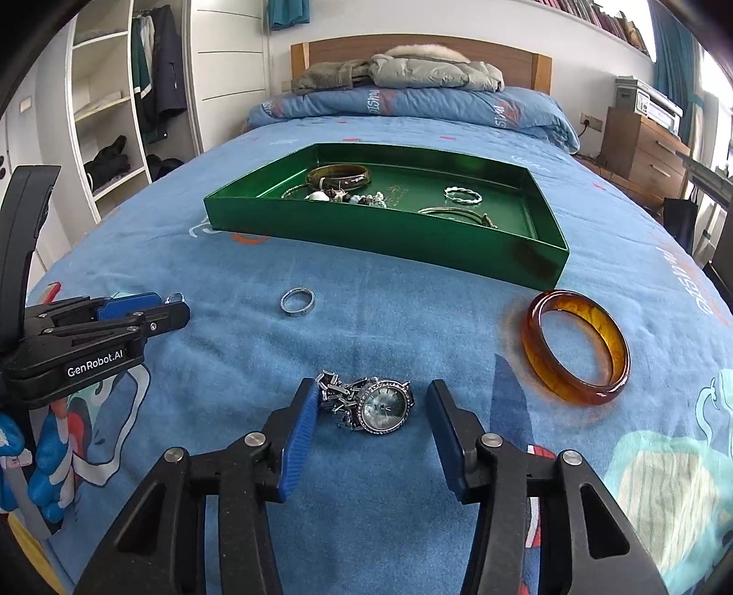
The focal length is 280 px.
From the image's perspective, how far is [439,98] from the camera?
90.5cm

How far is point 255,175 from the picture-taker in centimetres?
26.6

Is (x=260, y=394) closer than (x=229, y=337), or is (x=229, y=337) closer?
(x=260, y=394)

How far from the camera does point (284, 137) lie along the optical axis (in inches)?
25.04

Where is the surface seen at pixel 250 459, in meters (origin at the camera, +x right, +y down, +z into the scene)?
(-0.033, 0.040, 0.064)

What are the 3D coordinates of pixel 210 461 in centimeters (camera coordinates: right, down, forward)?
(-4.8, 4.4, 6.4)

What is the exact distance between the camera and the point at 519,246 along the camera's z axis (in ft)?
0.49

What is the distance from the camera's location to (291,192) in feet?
0.93

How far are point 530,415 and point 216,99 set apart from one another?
1749mm

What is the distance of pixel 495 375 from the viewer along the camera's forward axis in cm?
12.2

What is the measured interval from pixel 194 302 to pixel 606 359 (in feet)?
0.88

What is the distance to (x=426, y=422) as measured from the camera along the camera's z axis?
0.11 meters

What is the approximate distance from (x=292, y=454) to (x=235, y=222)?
0.21 metres

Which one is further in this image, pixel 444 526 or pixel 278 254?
pixel 278 254

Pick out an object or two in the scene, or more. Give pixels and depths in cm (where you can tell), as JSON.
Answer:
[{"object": "amber bangle", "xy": [577, 348]}, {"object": "silver watch", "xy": [371, 405], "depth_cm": 10.9}, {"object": "open wardrobe", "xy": [115, 115]}, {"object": "plain silver ring", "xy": [297, 302]}, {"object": "green tray", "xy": [376, 240], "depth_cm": 18.6}]

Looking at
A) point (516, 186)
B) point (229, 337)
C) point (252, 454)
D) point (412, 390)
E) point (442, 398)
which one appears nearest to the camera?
point (252, 454)

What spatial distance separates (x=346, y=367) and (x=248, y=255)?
129 mm

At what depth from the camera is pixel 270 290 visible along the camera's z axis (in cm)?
17.0
